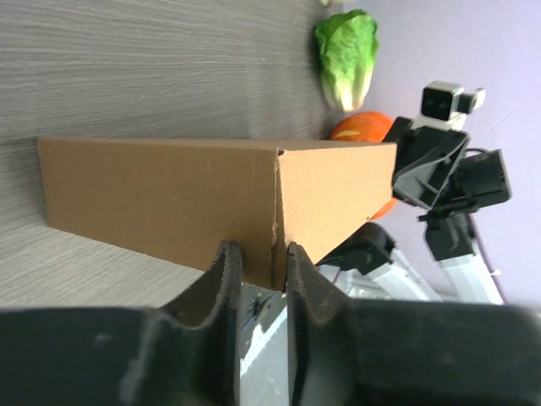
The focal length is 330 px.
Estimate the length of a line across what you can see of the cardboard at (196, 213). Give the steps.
Physical size ≈ 23.4 cm
Endpoints: (46, 212), (370, 216)
Size in pixels = √((370 − 46)² + (216 − 212)²) = 324 px
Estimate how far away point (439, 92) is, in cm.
41.4
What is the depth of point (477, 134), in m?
0.713
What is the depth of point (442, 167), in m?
0.389
